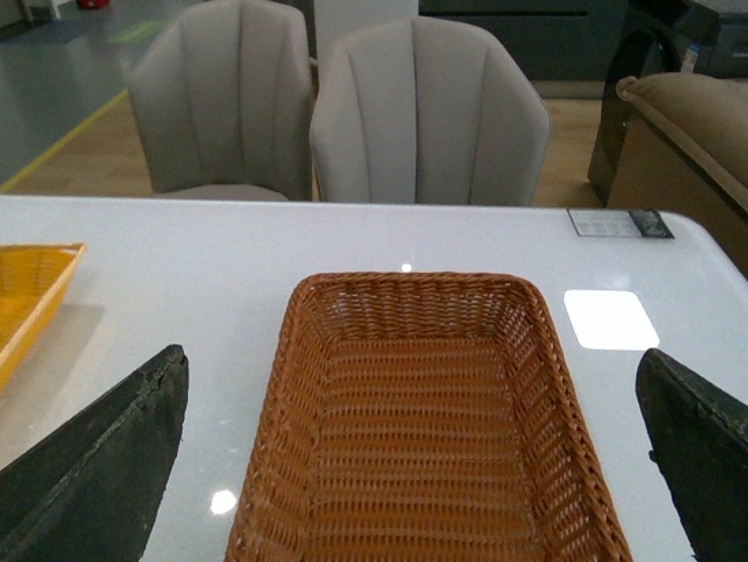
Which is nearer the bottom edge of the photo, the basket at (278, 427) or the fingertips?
the basket at (278, 427)
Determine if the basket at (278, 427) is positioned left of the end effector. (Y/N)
Y
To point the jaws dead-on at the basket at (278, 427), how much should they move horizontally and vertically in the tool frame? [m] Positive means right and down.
-0.076, 0.259
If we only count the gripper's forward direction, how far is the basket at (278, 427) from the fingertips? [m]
0.209
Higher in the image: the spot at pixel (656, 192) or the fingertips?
the spot at pixel (656, 192)
